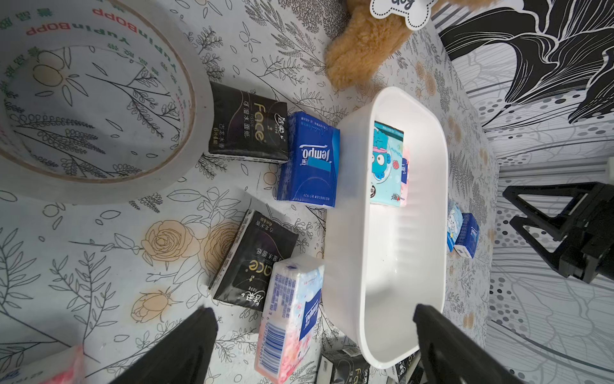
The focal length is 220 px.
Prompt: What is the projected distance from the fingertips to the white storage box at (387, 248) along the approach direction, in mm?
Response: Approx. 175 mm.

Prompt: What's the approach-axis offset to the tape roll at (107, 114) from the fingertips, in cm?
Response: Approx. 7.5 cm.

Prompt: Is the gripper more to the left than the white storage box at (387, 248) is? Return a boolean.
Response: True

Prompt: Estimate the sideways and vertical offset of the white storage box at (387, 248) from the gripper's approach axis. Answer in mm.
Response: 107 mm right / 113 mm down.

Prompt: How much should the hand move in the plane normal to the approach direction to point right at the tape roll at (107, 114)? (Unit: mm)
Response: 123 mm left / 69 mm up.

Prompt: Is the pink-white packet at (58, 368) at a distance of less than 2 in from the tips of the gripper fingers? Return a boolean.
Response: False

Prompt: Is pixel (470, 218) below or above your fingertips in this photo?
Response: Above.

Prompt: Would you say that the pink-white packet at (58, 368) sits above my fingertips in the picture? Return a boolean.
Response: False.

